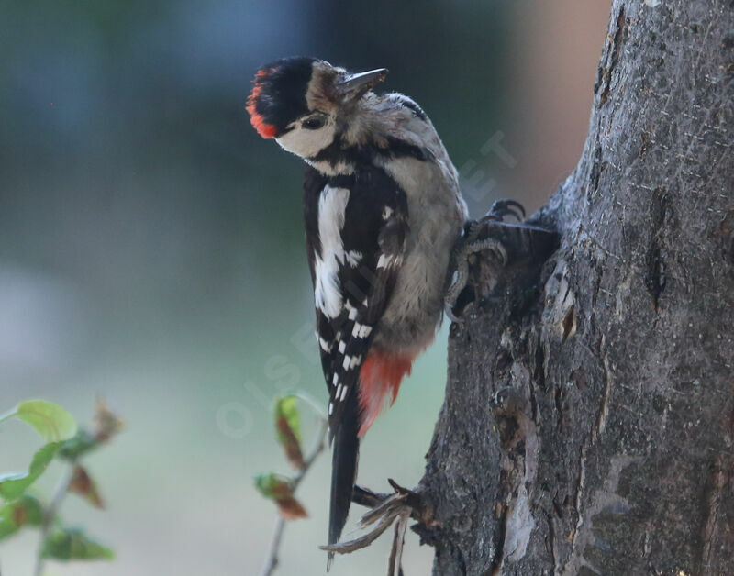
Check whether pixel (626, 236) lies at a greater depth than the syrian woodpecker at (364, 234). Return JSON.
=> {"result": false}
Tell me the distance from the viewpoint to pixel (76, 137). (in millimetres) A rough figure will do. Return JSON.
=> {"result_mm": 540}
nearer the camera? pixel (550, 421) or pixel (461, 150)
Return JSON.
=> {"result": "pixel (550, 421)"}
